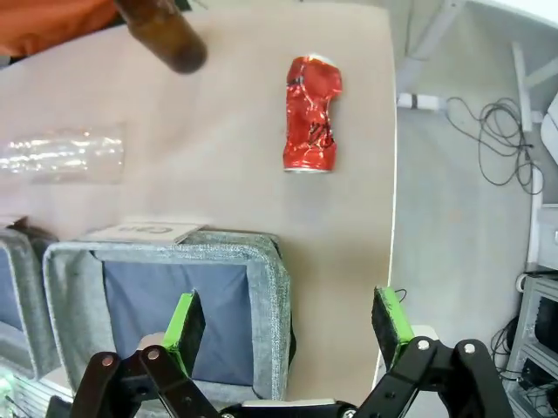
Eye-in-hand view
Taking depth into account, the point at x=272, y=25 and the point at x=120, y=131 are 24.0 centimeters apart.
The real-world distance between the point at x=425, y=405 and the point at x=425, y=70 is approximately 146.5 centimeters.
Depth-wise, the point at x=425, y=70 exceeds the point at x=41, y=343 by 81.0 centimeters.
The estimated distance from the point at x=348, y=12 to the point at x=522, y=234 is 129.0 centimeters.
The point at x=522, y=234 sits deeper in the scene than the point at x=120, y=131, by 72.3 centimeters.
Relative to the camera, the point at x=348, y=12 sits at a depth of 33.8 centimeters.
